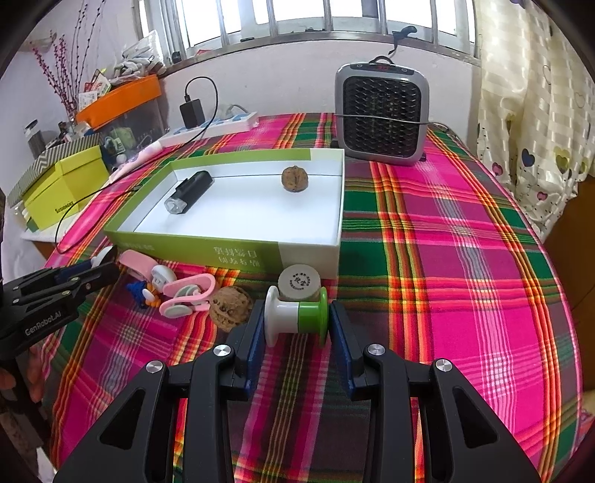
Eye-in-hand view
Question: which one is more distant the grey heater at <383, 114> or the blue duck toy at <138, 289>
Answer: The grey heater is farther.

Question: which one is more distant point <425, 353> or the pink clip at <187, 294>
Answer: The pink clip at <187, 294> is farther.

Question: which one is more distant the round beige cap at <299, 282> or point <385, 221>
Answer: Point <385, 221> is farther.

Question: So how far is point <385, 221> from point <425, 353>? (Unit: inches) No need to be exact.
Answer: About 5 inches apart.

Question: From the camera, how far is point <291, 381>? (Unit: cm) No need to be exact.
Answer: Roughly 12 centimetres.

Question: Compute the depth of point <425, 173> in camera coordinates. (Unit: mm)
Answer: Somewhere near 251 millimetres.

